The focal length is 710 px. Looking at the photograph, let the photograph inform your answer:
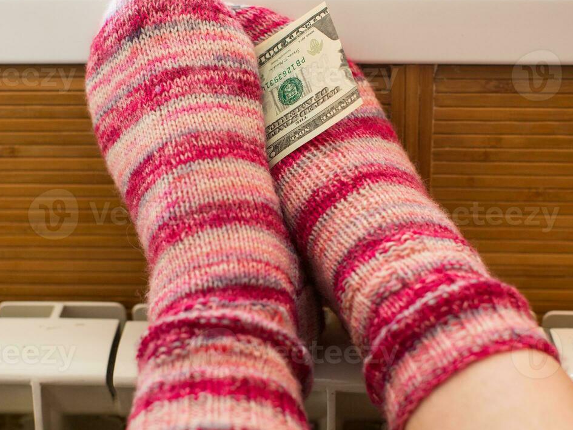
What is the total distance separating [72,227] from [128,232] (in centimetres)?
5

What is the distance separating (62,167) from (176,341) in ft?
0.87

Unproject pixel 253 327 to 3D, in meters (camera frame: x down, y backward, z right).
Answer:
(0.07, -0.46, -0.02)

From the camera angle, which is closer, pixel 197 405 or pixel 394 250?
pixel 197 405

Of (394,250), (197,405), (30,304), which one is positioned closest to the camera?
(197,405)

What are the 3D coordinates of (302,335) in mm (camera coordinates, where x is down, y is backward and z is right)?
(101, -591, 14)

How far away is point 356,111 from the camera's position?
2.08 ft

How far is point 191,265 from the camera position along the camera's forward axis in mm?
516

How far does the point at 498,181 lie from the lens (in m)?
0.63

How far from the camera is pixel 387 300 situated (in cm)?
49

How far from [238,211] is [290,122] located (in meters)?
0.13

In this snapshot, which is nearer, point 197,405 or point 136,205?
point 197,405

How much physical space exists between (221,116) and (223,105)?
0.5 inches

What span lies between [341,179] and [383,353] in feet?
0.64

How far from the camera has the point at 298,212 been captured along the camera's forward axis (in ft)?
2.09

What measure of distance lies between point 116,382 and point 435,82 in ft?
1.17

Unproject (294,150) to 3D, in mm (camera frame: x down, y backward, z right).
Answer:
(-60, -661, 8)

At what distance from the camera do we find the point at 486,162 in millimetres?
622

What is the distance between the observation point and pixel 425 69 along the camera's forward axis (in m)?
0.60

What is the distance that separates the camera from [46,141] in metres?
0.62

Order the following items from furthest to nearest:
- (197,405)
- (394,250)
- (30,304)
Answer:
(30,304) > (394,250) > (197,405)

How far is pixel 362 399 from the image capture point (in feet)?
1.93

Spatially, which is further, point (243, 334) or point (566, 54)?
point (566, 54)
